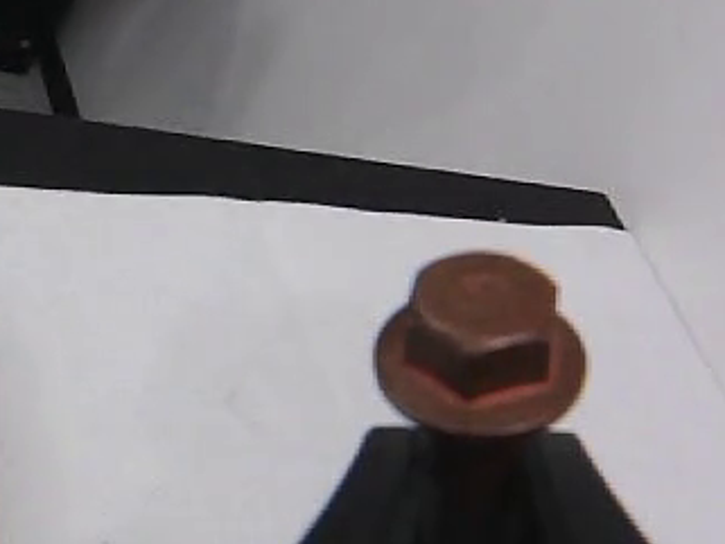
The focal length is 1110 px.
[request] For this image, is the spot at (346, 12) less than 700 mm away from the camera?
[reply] no
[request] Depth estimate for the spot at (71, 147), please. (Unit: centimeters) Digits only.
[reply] 59.7
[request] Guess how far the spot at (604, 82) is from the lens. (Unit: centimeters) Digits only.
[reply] 91.2
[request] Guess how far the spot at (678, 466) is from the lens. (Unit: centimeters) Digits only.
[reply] 74.6
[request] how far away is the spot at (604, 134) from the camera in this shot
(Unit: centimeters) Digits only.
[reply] 91.4
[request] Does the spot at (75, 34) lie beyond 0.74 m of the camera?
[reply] yes
